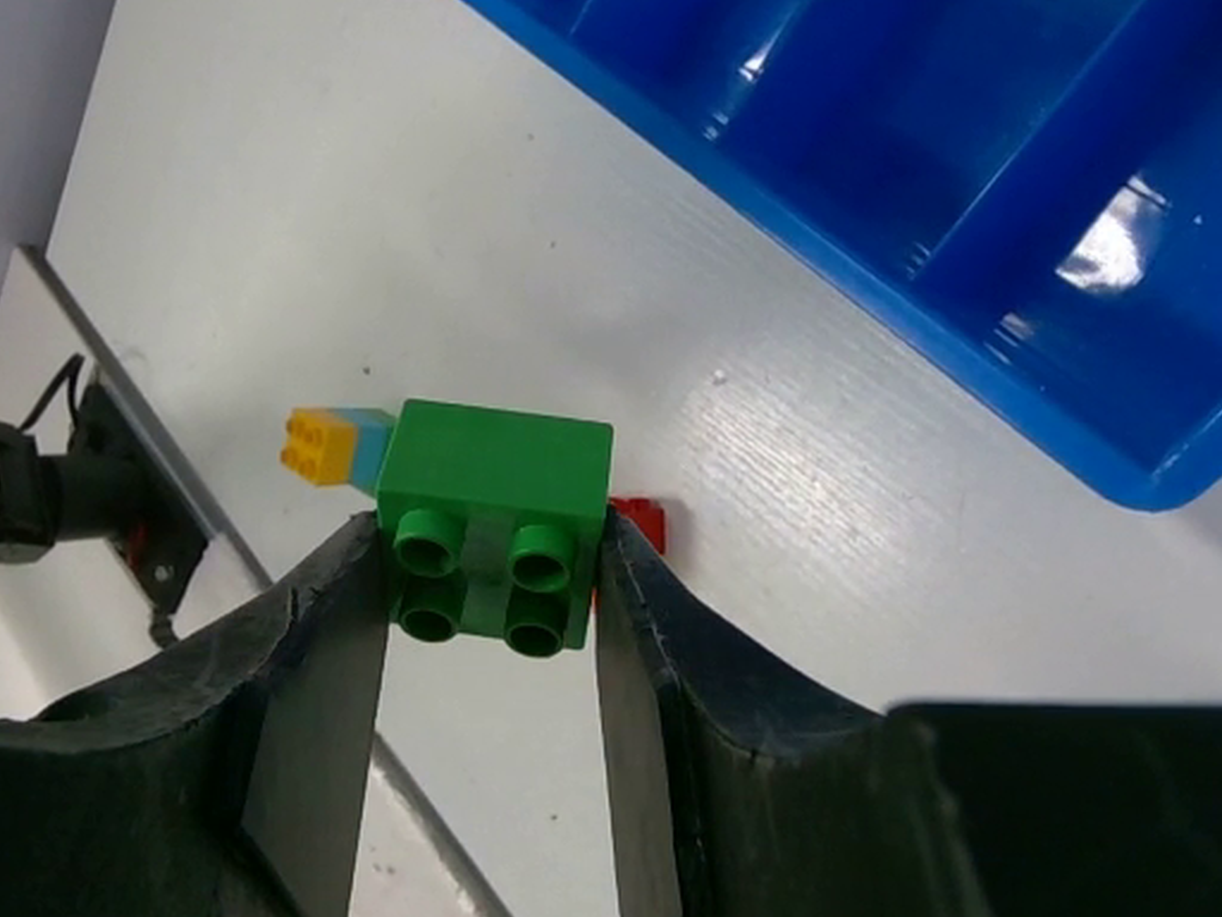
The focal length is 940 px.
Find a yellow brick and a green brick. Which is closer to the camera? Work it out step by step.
Yellow brick: at (323, 440), depth ≈ 46.1 cm
Green brick: at (492, 495), depth ≈ 12.8 cm
Compare the depths: 12.8 < 46.1
Closer: green brick
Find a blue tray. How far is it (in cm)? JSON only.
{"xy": [970, 70], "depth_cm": 31.5}
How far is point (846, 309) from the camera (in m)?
0.35
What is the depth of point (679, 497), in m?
0.40
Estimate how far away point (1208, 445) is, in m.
0.21
